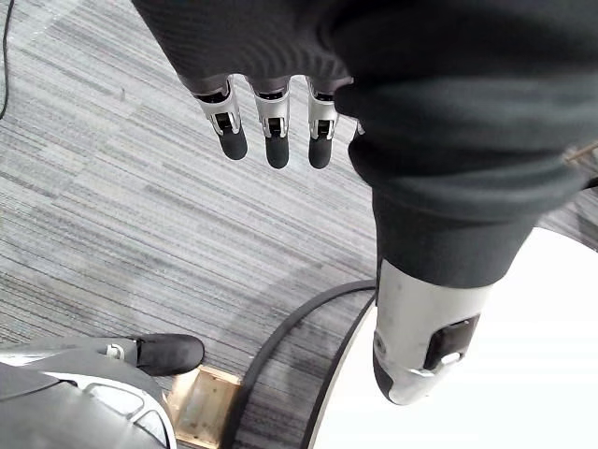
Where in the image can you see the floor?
[113,206]

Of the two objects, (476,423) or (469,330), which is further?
(476,423)

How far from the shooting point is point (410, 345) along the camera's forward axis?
0.077 m

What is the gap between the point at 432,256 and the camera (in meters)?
0.062

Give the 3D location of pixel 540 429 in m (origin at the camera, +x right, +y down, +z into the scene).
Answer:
(0.116, 0.098, 0.138)

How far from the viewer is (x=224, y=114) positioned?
5.66 inches

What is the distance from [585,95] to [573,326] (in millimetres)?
172

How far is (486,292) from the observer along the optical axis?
65 mm

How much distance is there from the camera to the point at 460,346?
0.074m

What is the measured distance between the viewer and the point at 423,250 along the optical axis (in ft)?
0.203

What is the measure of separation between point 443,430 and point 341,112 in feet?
0.504

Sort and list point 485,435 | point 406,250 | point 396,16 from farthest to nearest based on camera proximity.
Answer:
point 485,435, point 406,250, point 396,16

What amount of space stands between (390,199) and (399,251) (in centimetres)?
1.3

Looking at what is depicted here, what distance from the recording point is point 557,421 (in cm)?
14.0

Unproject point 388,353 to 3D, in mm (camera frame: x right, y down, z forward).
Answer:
(24, 36, 84)

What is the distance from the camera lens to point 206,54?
78 millimetres

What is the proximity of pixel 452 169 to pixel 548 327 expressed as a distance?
0.162 meters

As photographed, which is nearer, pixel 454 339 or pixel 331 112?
pixel 454 339
